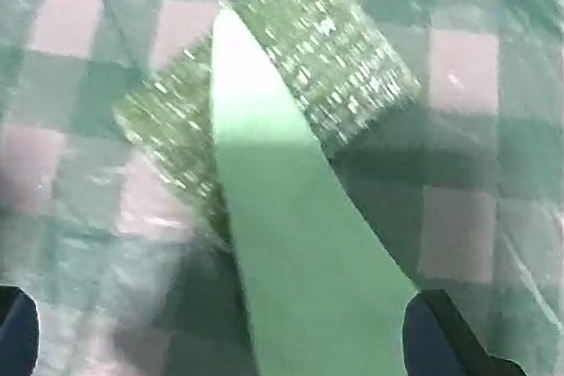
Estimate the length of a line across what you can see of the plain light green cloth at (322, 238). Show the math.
Real size ≈ 5.2 cm
Edges: (235, 256), (371, 229)
Size in pixels = √((371 − 235)² + (256 − 229)²) = 139 px
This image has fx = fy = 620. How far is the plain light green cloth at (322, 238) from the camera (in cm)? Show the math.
Depth = focal length × real size ÷ size in pixels = 620 × 5.2 ÷ 139 = 23.2 cm
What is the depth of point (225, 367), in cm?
21.6
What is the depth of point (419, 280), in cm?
22.0
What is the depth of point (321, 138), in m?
0.23
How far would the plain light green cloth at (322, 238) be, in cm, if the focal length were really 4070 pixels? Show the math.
Depth = focal length × real size ÷ size in pixels = 4070 × 5.2 ÷ 139 = 152.3 cm
